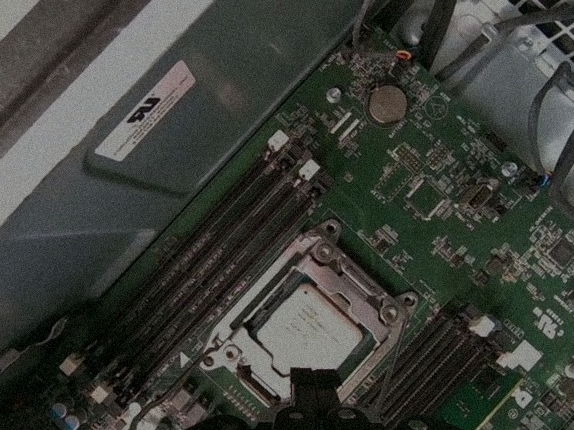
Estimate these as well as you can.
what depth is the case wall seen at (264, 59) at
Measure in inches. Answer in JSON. {"value_in": 5.5}
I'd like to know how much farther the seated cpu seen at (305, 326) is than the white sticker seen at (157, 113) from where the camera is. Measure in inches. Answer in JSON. {"value_in": 3.9}
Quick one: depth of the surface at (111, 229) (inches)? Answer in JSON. {"value_in": 5.8}
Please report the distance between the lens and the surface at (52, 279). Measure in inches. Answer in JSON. {"value_in": 5.5}
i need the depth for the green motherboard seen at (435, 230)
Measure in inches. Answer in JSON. {"value_in": 8.3}
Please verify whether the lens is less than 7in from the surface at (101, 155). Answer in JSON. {"value": true}
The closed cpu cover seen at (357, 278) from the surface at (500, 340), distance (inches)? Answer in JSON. {"value_in": 2.9}
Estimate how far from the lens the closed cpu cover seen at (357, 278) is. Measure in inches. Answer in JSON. {"value_in": 8.0}
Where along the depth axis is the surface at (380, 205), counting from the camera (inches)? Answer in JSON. {"value_in": 8.3}
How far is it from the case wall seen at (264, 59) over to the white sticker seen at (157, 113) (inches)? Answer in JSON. {"value_in": 2.1}
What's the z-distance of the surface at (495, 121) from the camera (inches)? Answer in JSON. {"value_in": 8.9}
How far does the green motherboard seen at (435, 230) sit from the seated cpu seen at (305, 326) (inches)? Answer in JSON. {"value_in": 3.3}
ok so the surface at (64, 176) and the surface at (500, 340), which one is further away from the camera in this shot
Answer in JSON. {"value": "surface at (500, 340)"}
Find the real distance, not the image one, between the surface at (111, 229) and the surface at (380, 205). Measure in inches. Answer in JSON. {"value_in": 5.2}
